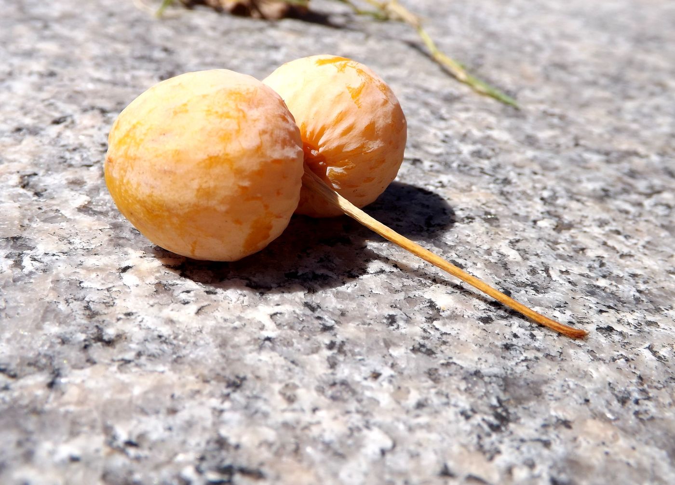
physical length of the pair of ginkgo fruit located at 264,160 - 58 mm
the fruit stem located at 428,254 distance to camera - 111 mm
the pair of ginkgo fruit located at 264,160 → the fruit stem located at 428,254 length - 23 mm
